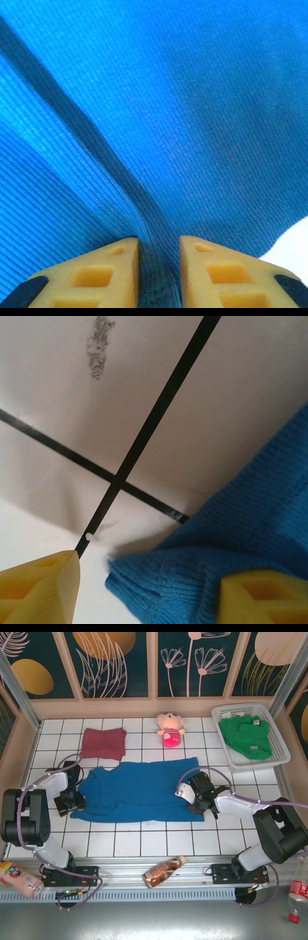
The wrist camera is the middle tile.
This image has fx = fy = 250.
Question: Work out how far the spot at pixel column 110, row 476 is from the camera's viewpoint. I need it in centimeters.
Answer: 8.9 centimeters

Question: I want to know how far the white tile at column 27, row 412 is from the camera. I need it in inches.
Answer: 3.3 inches

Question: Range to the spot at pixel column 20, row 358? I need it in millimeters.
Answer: 77 millimeters

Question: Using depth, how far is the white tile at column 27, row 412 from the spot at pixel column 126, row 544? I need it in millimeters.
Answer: 61 millimeters

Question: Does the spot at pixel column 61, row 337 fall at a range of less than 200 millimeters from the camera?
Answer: Yes

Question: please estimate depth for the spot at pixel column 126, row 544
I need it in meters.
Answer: 0.100 meters

